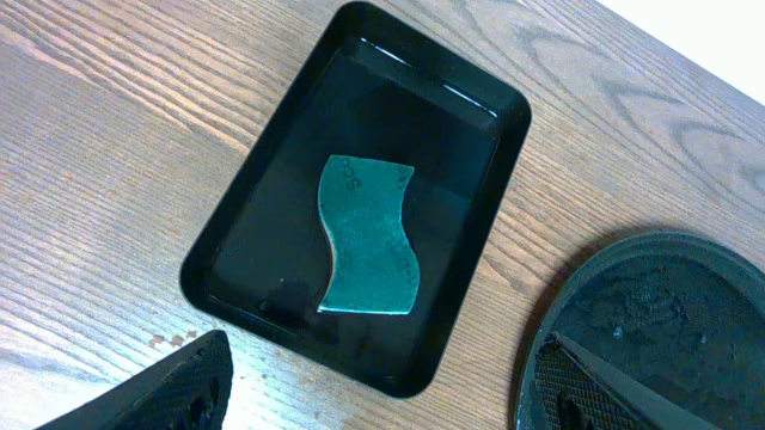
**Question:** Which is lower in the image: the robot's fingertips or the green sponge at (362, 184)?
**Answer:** the robot's fingertips

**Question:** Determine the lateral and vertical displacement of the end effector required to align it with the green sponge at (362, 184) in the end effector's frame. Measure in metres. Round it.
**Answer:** 0.02 m to the left; 0.04 m down

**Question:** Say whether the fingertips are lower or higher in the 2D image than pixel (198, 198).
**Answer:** lower

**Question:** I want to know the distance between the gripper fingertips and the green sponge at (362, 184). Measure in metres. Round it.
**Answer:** roughly 0.20 m

